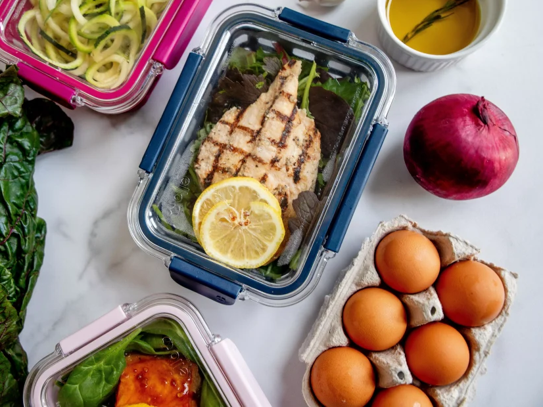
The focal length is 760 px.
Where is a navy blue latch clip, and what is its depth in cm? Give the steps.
Pixel: (355, 188)
Opposite edges: (330, 249), (381, 125)
Span in pixels = sqrt((381 - 330)**2 + (249 - 125)**2) = 134 px
Real span ~ 9.0 cm
Distance from the camera = focal length * real span / span in pixels = 760 * 9.0 / 134 = 51.0 cm
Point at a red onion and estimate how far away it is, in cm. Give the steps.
Pixel: (461, 148)
Opposite edges: (404, 146), (519, 148)
Span in pixels = sqrt((519 - 404)**2 + (148 - 146)**2) = 115 px
Real span ~ 7.7 cm
Distance from the camera = focal length * real span / span in pixels = 760 * 7.7 / 115 = 50.9 cm
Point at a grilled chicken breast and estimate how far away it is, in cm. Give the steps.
Pixel: (266, 144)
Opposite edges: (206, 186), (301, 65)
Span in pixels = sqrt((301 - 206)**2 + (186 - 65)**2) = 154 px
Real span ~ 10.7 cm
Distance from the camera = focal length * real span / span in pixels = 760 * 10.7 / 154 = 52.8 cm
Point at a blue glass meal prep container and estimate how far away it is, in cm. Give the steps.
Pixel: (192, 119)
Opposite edges: (196, 291), (323, 22)
Span in pixels = sqrt((323 - 196)**2 + (291 - 22)**2) = 297 px
Real span ~ 20.6 cm
Distance from the camera = focal length * real span / span in pixels = 760 * 20.6 / 297 = 52.7 cm
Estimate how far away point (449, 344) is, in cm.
49.3
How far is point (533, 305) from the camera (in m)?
0.542
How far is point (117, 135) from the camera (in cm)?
57.7
